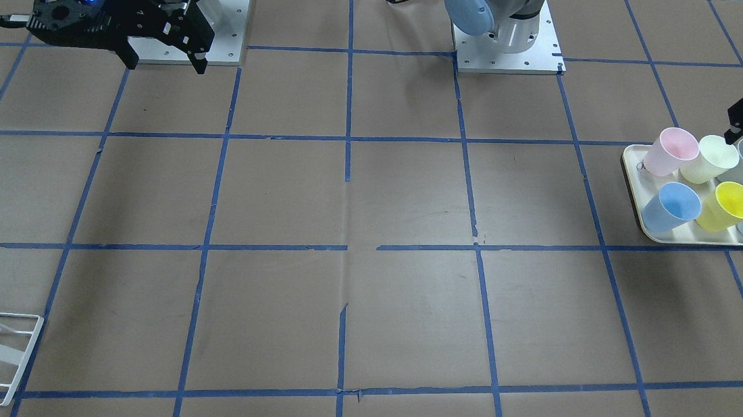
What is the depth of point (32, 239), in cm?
83.2
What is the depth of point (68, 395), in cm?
71.2
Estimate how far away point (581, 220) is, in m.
0.901
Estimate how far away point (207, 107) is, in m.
0.993
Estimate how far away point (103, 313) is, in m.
0.775
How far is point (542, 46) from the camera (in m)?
1.107
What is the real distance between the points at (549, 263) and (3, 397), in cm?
90.0
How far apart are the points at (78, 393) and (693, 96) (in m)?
1.329
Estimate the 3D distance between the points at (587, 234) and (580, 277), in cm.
9.0
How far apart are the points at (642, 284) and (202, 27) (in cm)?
82.1
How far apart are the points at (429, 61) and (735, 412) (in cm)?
85.4
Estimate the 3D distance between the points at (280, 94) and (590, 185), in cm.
67.4
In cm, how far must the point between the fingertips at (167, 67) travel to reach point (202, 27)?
9.8
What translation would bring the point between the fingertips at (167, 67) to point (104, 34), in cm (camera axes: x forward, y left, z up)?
-17.6, -2.3, -1.2
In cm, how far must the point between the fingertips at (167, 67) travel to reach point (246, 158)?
35.1
